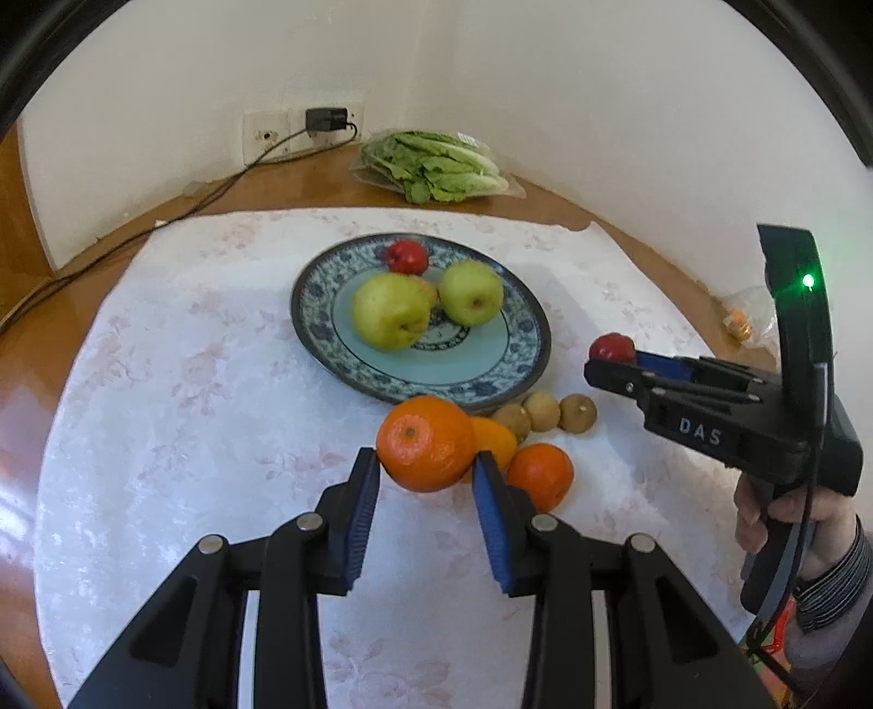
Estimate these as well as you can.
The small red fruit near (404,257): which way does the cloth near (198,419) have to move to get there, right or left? Right
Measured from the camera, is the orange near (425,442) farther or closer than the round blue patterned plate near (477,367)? Closer
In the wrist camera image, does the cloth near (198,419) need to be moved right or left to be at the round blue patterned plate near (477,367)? Right
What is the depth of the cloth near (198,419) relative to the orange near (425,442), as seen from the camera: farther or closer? Farther
